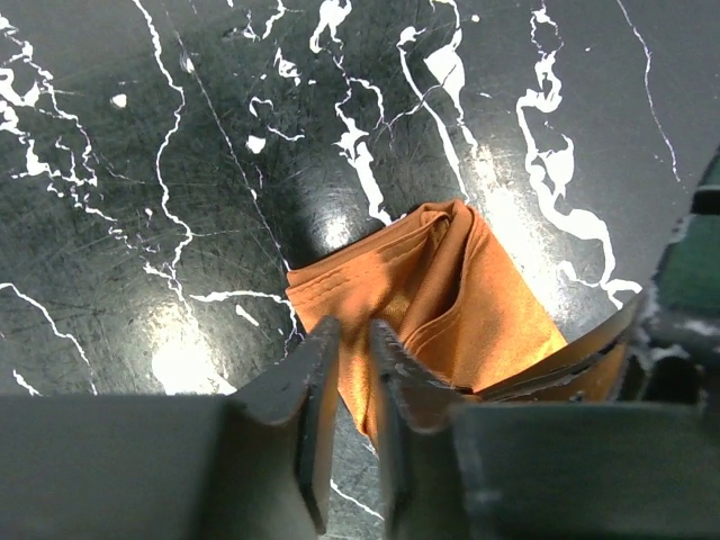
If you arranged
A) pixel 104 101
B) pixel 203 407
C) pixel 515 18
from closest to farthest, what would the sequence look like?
pixel 203 407, pixel 104 101, pixel 515 18

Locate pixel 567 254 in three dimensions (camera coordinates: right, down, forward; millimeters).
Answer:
(89, -8, 188)

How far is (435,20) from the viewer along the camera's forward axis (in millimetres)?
169

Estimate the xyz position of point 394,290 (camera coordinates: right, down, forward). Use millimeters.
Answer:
(12, 6, 167)

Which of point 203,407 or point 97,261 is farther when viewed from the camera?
point 97,261

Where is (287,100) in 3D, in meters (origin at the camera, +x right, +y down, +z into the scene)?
(-0.028, -0.065, 0.163)

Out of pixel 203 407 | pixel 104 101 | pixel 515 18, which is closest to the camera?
pixel 203 407

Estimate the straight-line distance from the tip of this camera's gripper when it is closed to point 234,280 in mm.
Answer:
53

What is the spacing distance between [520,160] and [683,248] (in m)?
0.139

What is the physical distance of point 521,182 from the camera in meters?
0.181

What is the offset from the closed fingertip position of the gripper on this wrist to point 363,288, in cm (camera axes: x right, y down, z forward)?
(0.3, -1.4, 1.5)

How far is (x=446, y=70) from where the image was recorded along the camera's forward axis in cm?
17.1

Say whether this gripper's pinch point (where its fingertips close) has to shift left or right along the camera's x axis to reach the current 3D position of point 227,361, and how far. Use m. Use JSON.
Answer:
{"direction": "left", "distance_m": 0.050}

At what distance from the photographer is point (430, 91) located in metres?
0.171

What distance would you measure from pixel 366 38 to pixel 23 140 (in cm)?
12.7

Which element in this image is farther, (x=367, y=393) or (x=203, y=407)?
(x=367, y=393)

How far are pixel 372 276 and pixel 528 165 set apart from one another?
0.081 meters

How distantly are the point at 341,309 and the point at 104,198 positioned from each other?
3.72 inches

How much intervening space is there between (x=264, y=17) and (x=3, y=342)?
151mm

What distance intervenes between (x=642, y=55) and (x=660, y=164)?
0.153 ft

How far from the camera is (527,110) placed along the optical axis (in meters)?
0.178

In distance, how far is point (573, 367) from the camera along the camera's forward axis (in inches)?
4.05

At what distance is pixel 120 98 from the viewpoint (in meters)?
0.154

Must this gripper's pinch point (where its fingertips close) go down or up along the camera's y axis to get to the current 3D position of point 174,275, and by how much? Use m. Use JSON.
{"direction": "up", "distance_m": 0.019}

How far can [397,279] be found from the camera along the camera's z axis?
16.7 cm

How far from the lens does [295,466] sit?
0.220ft
